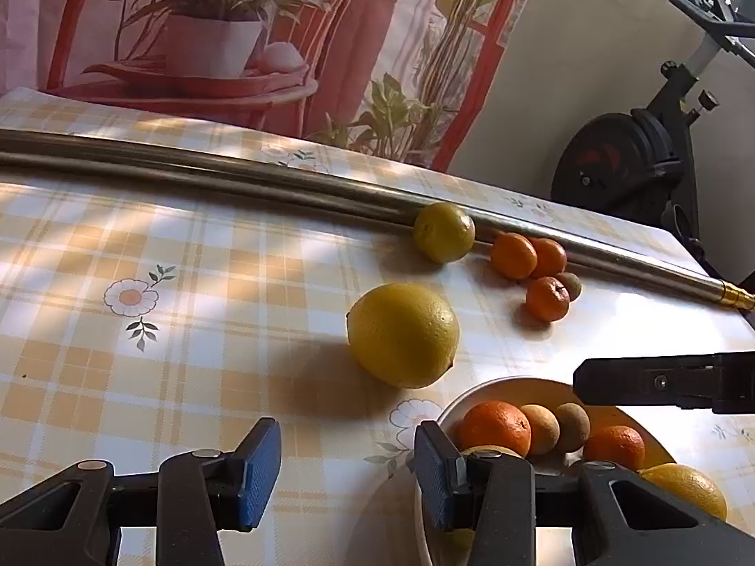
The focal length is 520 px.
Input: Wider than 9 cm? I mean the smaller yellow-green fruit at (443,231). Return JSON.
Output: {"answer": false}
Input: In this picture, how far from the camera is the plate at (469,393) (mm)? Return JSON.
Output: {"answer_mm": 262}
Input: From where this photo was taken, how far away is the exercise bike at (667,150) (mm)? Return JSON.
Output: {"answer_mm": 1103}
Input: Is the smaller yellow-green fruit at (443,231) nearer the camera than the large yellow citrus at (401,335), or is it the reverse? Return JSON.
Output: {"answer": "large yellow citrus"}
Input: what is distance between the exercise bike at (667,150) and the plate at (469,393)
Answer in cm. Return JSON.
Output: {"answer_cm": 121.9}
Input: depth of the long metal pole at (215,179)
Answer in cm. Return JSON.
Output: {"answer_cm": 37.1}
